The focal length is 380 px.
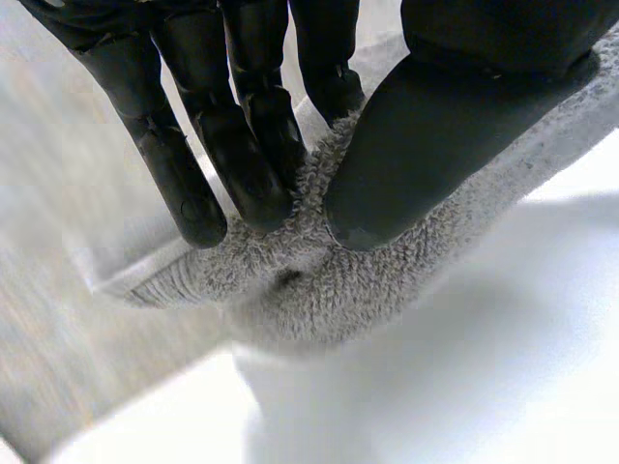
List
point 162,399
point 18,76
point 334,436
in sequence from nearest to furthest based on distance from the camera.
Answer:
point 334,436, point 18,76, point 162,399

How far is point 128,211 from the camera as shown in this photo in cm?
52.1

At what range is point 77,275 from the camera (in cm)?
51.2

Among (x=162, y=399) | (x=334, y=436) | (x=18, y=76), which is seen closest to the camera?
(x=334, y=436)

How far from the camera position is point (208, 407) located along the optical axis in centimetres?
48.0

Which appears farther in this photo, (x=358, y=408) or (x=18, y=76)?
(x=18, y=76)

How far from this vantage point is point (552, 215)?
1.755ft

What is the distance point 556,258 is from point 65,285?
629mm

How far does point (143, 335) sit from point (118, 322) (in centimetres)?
4.0

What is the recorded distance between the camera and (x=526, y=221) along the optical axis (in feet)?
1.81

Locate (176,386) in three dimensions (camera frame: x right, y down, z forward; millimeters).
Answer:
(-198, 224, 559)

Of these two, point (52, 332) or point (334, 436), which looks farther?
point (52, 332)

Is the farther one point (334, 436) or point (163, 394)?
point (163, 394)

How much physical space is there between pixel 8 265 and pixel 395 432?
1.664 ft

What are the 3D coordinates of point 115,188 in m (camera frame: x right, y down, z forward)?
(-0.263, -0.063, 0.510)

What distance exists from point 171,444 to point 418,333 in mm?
320

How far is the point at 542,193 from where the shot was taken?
0.59m

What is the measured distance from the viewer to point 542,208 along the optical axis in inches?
22.23

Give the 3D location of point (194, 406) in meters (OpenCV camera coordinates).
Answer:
(-0.151, 0.225, 0.494)

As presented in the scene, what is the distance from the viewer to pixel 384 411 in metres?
0.36

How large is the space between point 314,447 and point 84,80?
0.51 metres

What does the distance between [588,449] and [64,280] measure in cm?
58.8

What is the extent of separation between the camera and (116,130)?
1.642 feet
